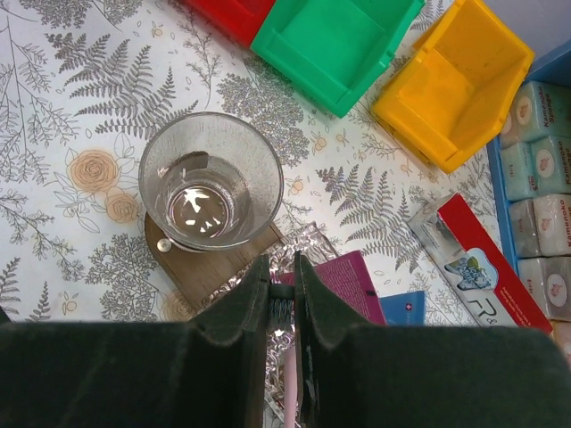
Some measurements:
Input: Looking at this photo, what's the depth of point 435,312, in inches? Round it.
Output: approximately 15 in
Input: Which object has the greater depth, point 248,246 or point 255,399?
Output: point 248,246
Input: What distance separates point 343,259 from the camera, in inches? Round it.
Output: approximately 7 in
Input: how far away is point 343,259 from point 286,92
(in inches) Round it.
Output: approximately 10 in
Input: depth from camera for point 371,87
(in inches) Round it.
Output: approximately 17 in
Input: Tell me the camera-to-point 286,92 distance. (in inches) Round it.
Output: approximately 15 in
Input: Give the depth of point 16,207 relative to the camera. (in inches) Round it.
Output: approximately 11 in
